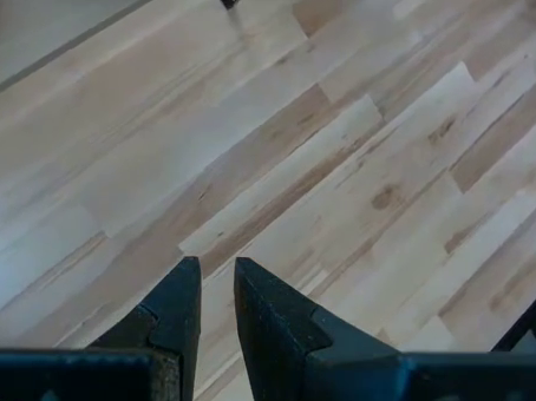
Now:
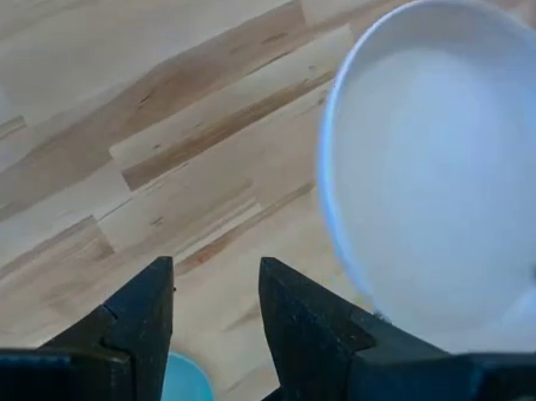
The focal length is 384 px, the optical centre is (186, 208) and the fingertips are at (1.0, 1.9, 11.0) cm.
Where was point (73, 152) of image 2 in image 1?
[149, 253]
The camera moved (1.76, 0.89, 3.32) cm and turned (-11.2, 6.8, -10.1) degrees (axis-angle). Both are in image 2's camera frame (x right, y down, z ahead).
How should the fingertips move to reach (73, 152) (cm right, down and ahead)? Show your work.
In image 1: (149, 253)
Lens distortion: small
Corrected for the turn = (149, 253) rotated by (11.2, -6.8, 10.1) degrees = (102, 167)
Shift in x = 102 - 73 = 29 px
Pixels from centre = 102 - 186 = -84 px
Depth = (focal length * move right - pixels from centre * move ahead) / shift = (384 * 1.76 - (-84) * 3.32) / 29 = (675.84 - (-278.88)) / 29 = 954.72 / 29 = 32.9 cm
Right of the camera = (x - centre x) * depth / focal length = (73 - 186) * 32.9 / 384 = -9.7 cm
Down from the camera = (y - centre y) * depth / focal length = (152 - 208) * 32.9 / 384 = -4.8 cm
From the fingertips = (right, down, depth) - fingertips = (-9.7, -4.8, 32.9) - (1.0, 1.9, 11.0) = (-10.7, -6.7, 21.9) cm
Between the fingers? no
